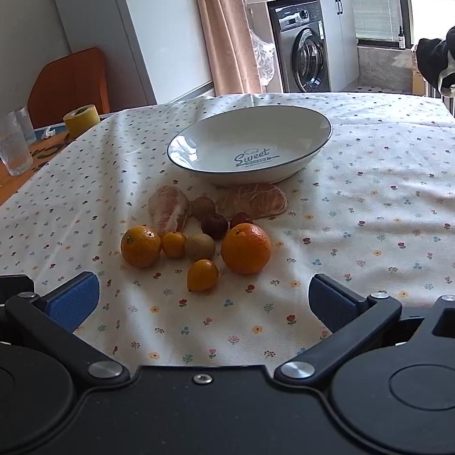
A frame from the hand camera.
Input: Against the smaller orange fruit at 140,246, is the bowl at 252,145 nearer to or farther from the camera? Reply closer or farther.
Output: farther
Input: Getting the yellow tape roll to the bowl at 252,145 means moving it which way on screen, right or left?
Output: right
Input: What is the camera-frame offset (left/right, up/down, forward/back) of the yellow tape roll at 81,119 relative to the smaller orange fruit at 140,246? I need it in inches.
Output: 8.3 inches to the left, 8.5 inches up, 15.3 inches forward
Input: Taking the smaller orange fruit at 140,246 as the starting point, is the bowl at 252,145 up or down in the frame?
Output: up
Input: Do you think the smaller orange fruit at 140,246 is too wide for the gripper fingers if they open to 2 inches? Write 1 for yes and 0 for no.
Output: 0
